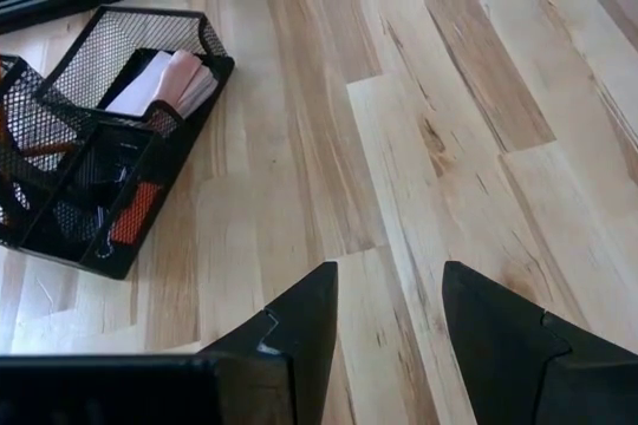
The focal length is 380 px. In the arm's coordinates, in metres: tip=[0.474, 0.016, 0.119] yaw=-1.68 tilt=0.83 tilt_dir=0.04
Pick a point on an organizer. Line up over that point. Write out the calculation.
Organizer: at (70, 207)
Spot straight below the gripper: (417, 347)
Error right in the image ≈ -0.241 m
Error up in the image ≈ 0.097 m
Image right, in the arm's axes = (cos(yaw), sin(yaw)) = (cos(-1.68), sin(-1.68)) = (-0.109, -0.994)
Image up, in the arm's axes = (-sin(yaw), cos(yaw)) = (0.994, -0.109)
Move = error right · image right + error up · image up = -0.241 · (-0.109, -0.994) + 0.097 · (0.994, -0.109) = (0.123, 0.229) m
Target = tip + move = (0.474, 0.016) + (0.123, 0.229) = (0.597, 0.245) m
Length of the move = √(0.123² + 0.229²) = 0.260 m
Lined up to begin with (within 0.02 m)? 0.260 ≥ 0.02, so no
